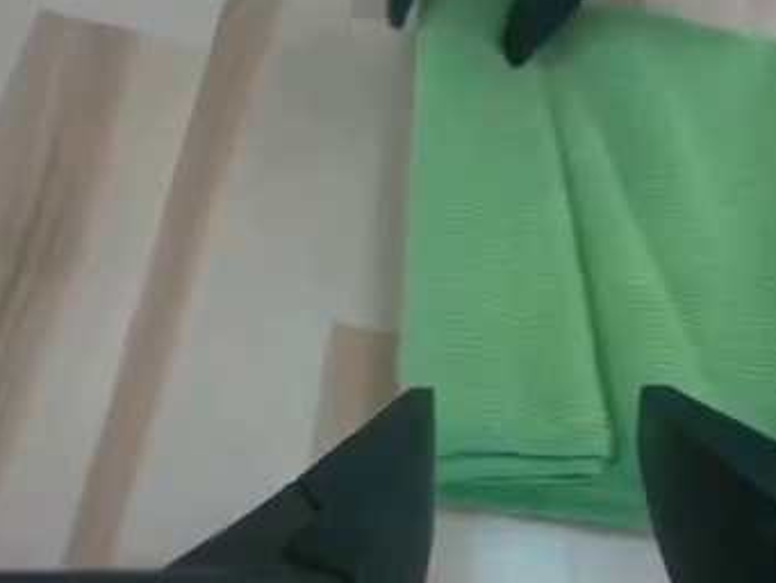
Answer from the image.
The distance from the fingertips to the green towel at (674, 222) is 4.7 in.
